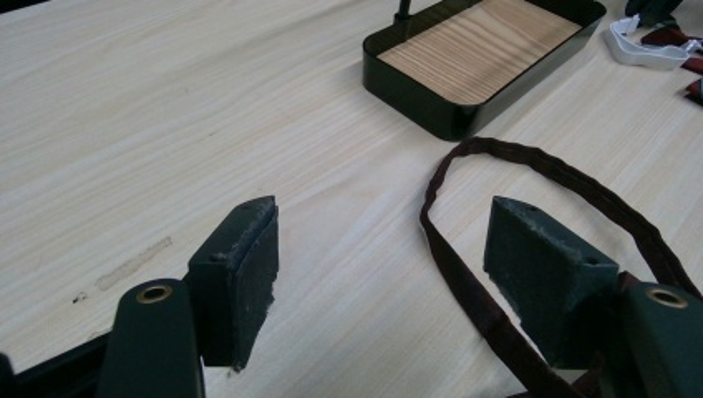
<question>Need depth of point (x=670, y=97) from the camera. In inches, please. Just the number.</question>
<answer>10.7</answer>
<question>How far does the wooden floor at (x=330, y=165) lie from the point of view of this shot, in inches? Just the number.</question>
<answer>8.8</answer>
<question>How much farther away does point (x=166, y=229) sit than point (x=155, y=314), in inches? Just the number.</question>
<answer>5.1</answer>
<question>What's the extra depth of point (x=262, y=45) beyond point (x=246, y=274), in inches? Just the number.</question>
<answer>8.7</answer>
